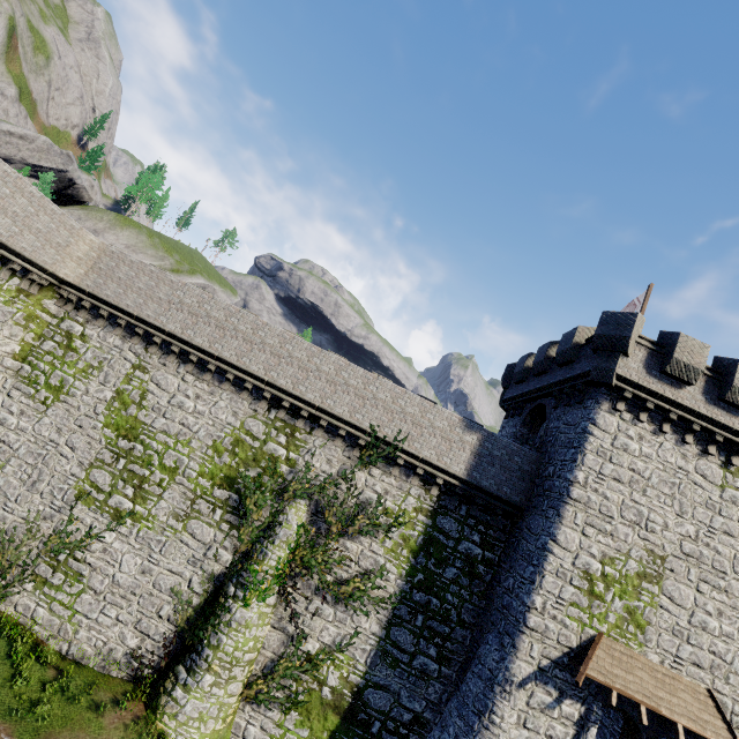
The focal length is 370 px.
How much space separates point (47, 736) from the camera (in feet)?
38.9

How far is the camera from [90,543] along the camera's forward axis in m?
15.9

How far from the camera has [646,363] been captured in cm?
1541

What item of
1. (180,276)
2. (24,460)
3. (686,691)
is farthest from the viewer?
(180,276)

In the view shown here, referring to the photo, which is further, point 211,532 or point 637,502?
point 211,532

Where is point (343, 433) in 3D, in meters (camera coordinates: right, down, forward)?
(-1.21, 2.99, 17.23)

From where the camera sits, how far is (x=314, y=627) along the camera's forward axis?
15.8m

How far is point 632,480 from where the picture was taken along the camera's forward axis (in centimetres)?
1481

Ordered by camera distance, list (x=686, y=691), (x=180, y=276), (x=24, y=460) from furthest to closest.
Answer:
(x=180, y=276), (x=24, y=460), (x=686, y=691)

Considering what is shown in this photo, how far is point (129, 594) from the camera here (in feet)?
51.5

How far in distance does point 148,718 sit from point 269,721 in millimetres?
4555

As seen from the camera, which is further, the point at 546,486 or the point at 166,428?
the point at 166,428

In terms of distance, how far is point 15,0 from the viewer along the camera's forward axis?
58.6 m

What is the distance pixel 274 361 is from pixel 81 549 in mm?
11458

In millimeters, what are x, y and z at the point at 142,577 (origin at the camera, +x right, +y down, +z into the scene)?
(-9739, 8946, 15859)

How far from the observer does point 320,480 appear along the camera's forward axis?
17078 millimetres

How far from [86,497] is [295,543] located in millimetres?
9251

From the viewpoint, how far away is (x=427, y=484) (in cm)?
1728

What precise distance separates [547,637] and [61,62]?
346 ft

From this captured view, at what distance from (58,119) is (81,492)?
3242 inches

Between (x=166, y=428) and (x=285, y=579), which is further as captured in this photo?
(x=166, y=428)

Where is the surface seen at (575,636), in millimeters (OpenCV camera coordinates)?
(7526, 9761, 13492)

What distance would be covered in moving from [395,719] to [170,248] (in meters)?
64.1
